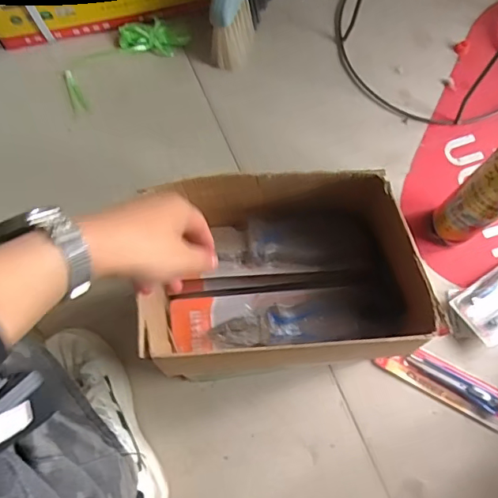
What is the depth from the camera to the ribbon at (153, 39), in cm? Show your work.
Edges: (118, 31), (189, 41)
True span across the view ≈ 11.7 cm
Span in the image = sqrt((189 - 118)^2 + (41 - 31)^2) = 72 px
Focal length ≈ 490 px
Distance = focal length * true span / span in the image = 490 * 11.7 / 72 = 79.6 cm
